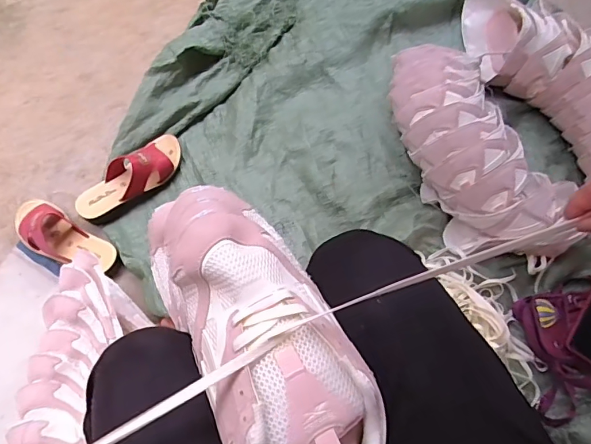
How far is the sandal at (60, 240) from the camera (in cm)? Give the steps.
Endpoints: (18, 208), (108, 271)
Physical size ≈ 20.2 cm
Size in the image = √((108 - 18)² + (271 - 208)²) = 110 px
Focal length ≈ 460 px
Distance from the camera = focal length × physical size / size in the image = 460 × 20.2 / 110 = 84.5 cm
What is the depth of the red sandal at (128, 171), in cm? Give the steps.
Endpoints: (74, 205), (181, 150)
Physical size ≈ 23.5 cm
Size in the image = √((181 - 74)² + (205 - 150)²) = 120 px
Distance from the camera = focal length × physical size / size in the image = 460 × 23.5 / 120 = 90.1 cm
